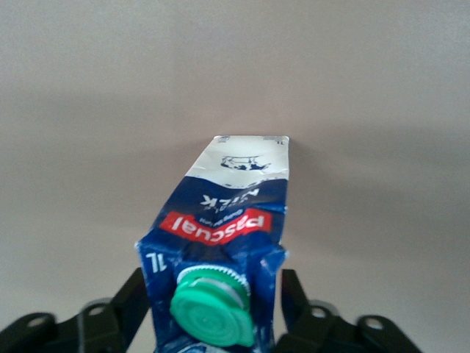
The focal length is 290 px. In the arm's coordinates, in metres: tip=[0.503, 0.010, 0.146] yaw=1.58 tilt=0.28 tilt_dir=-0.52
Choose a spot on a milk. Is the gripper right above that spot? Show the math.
Milk: at (228, 221)
Where the gripper would land: (218, 281)
Gap right in the picture ≈ 0.008 m
Gap up in the picture ≈ 0.045 m
Picture right, in the arm's axes = (cos(yaw), sin(yaw)) = (cos(1.58), sin(1.58)) = (-0.009, 1.000)
Picture up, in the arm's axes = (-sin(yaw), cos(yaw)) = (-1.000, -0.009)
Move = gap right × picture right + gap up × picture up = 0.008 × (-0.009, 1.000) + 0.045 × (-1.000, -0.009) = (-0.045, 0.008) m
Target = tip + move = (0.503, 0.010) + (-0.045, 0.008) = (0.458, 0.018) m
Length of the move = √((-0.045)² + 0.008²) = 0.046 m
Lined up (within 0.02 m)? 0.046 ≥ 0.02, so no
